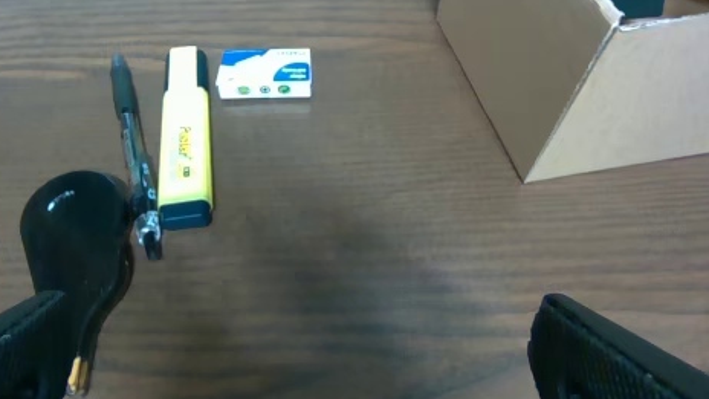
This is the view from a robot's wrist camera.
Does reaching the yellow highlighter at (x=184, y=141) mean moving the hand left or right?
Left
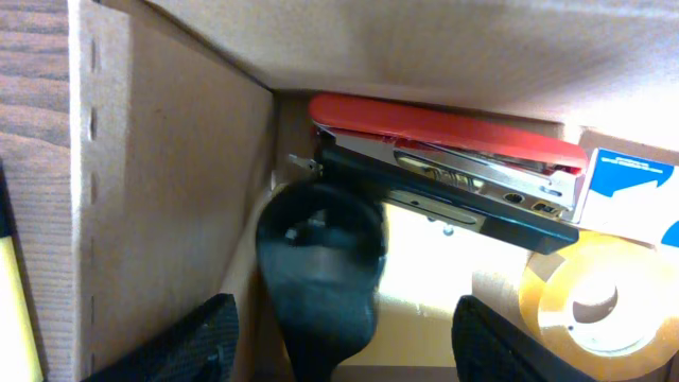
Does reaching the tape roll at (x=616, y=346) mean moving the hand left or right?
Right
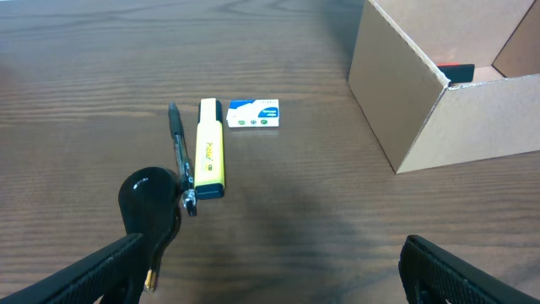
Does reaching the yellow highlighter at (x=208, y=153) mean moving the hand left or right?
Left
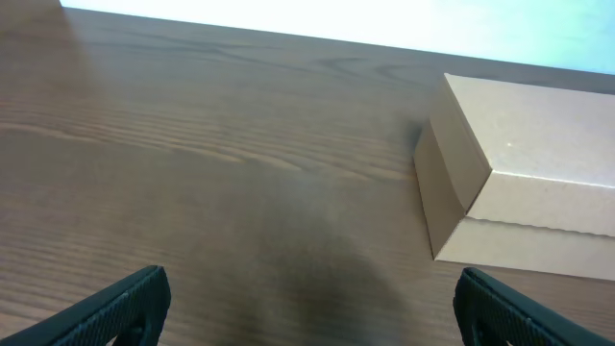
Does reaching the box at (x=515, y=153) mean moving the hand left or right?
Right
